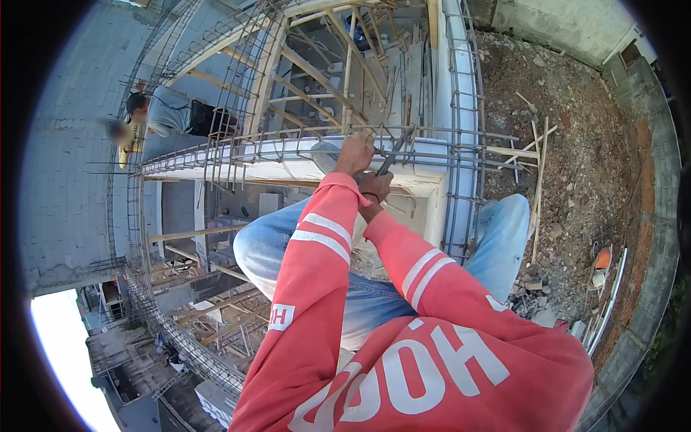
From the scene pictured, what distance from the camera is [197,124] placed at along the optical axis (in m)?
1.554

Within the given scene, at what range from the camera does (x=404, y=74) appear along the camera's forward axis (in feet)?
12.703

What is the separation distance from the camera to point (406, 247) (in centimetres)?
40.6

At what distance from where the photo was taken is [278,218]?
445mm

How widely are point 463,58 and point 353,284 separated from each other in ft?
2.704

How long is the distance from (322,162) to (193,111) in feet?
5.964

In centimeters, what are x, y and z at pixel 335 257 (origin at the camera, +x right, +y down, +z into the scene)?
(-3.3, 5.9, 33.1)

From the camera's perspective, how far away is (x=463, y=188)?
0.616 m

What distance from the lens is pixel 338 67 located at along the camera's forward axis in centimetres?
449.1

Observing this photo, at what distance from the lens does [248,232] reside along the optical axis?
0.381 metres

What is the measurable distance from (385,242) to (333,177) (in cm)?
15.8

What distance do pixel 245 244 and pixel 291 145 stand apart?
0.528 metres

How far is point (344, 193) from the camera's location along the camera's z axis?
39.3 cm

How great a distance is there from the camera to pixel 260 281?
1.201 ft

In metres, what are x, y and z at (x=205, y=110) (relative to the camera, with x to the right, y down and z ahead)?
(-1.441, -1.022, 1.543)

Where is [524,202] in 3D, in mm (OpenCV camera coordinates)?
(487, -46, 510)
